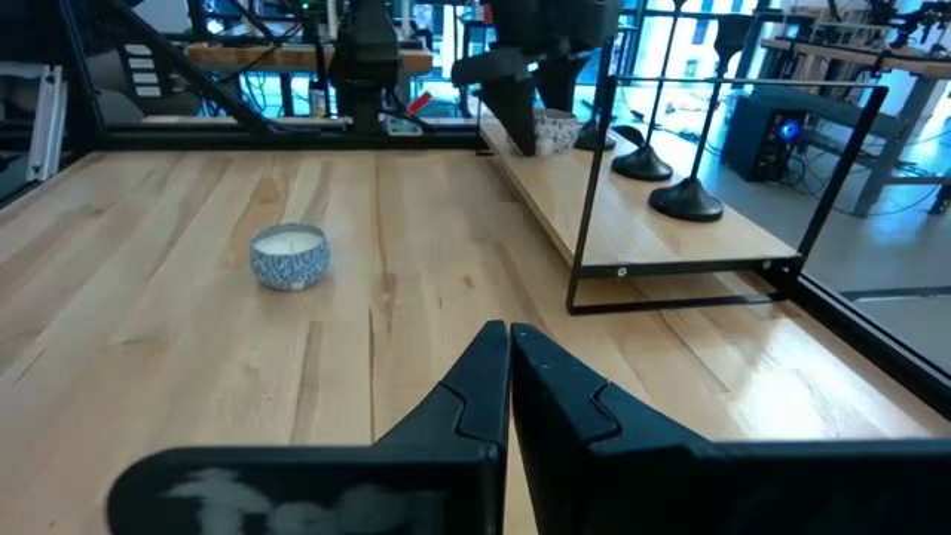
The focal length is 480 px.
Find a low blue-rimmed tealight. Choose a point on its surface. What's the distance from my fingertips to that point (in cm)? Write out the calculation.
Where the fingertips would meet: at (520, 351), depth ≈ 10.9 cm
Low blue-rimmed tealight: at (289, 245), depth ≈ 40.0 cm
Forward = object depth − fingertip depth = 40.0 − 10.9 = 29.1 cm
Right of the fingertips ≈ -16.3 cm
Down from the fingertips ≈ -3.7 cm
Straight-line distance = √(forward² + right² + down²) = √(29.1² + (-16.3)² + (-3.7)²) = 33.6 cm
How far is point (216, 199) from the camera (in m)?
0.54
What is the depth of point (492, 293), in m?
0.41
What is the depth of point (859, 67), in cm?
279.0
